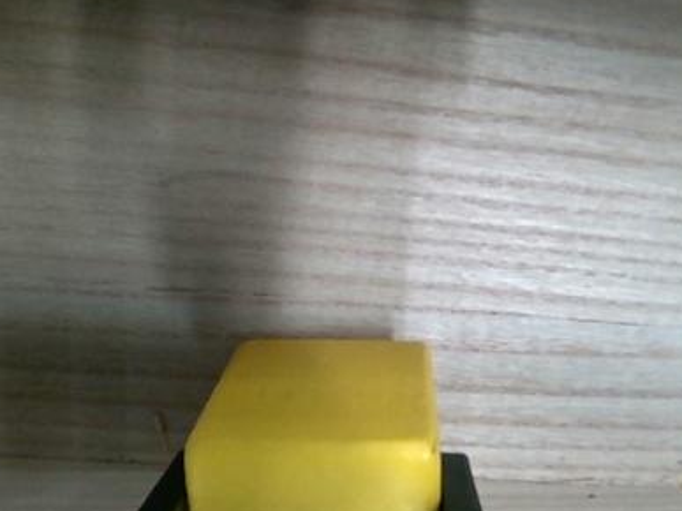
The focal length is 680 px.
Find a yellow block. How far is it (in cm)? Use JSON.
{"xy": [314, 490], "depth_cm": 13.1}
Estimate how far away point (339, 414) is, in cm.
14.0
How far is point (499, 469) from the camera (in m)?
0.21
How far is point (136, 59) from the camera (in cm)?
17.2
